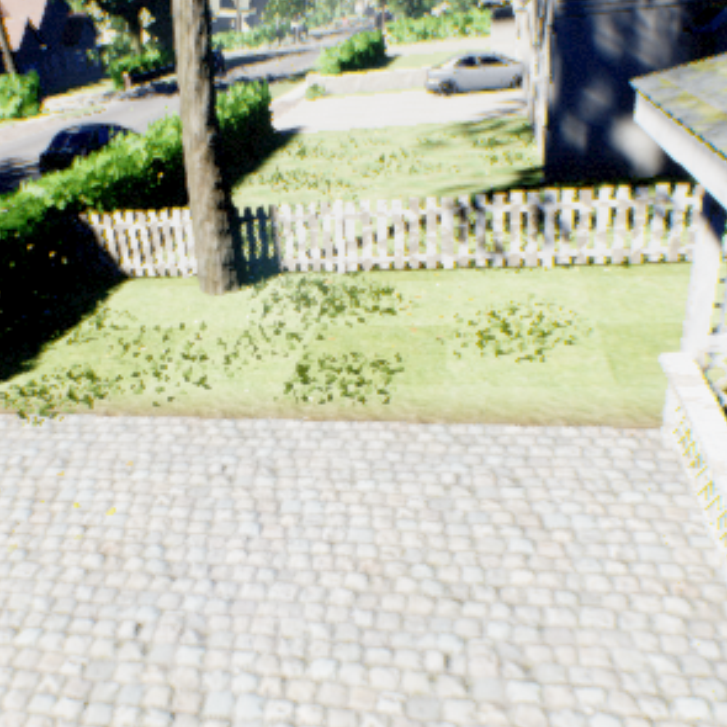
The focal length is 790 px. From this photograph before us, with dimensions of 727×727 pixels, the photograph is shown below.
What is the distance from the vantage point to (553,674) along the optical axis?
5.81 metres

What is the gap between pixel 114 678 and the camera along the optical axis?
5789 millimetres

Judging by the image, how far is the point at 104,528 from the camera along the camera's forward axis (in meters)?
7.57

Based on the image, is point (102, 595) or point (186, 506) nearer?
point (102, 595)

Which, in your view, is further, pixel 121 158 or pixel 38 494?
pixel 121 158

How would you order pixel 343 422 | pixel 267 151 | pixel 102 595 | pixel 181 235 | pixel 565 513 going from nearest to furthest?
1. pixel 102 595
2. pixel 565 513
3. pixel 343 422
4. pixel 181 235
5. pixel 267 151

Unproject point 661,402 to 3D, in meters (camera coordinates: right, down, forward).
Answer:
(3.30, 0.47, 9.45)

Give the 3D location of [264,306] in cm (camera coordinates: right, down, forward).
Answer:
(-169, -91, 1293)

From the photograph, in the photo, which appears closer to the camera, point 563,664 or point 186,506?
point 563,664

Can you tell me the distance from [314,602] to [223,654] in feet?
2.97

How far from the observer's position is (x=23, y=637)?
6206mm

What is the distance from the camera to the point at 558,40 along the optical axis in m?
18.4

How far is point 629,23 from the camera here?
1813 cm

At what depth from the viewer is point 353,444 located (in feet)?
29.1

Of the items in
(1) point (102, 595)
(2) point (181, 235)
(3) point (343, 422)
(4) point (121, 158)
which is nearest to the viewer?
(1) point (102, 595)

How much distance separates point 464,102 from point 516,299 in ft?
75.0

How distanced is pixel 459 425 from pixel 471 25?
2588 inches

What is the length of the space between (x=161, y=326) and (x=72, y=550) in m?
5.87

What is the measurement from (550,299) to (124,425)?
6789 mm

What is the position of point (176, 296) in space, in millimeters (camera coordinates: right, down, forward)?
(-3413, -1175, 13865)

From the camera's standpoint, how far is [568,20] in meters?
18.2

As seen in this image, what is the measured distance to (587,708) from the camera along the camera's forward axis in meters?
5.54

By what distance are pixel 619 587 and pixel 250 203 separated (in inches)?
611
